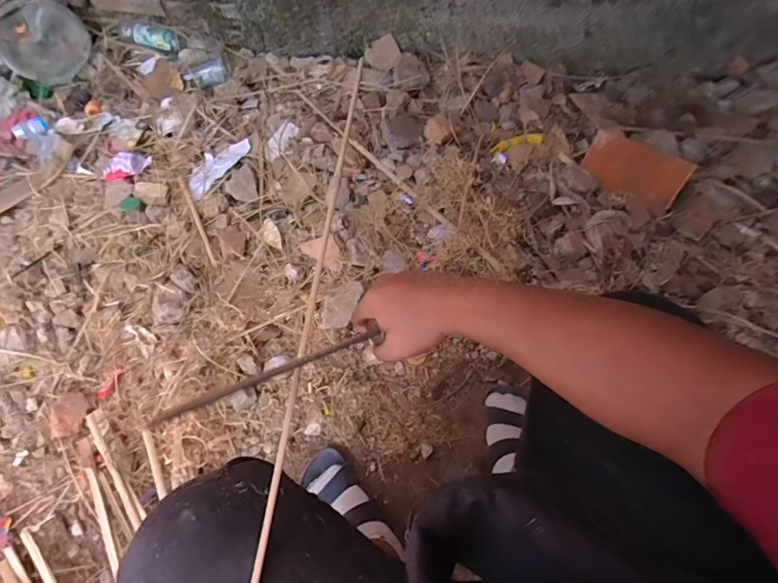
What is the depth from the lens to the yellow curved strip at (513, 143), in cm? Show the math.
Opposite edges: (491, 149), (544, 137)
Actual size across the view ≈ 13.1 cm
Size in pixels = √((544 - 491)² + (149 - 137)²) = 54 px
Focal length ≈ 420 px
Depth = focal length × actual size / size in pixels = 420 × 13.1 / 54 = 101.9 cm
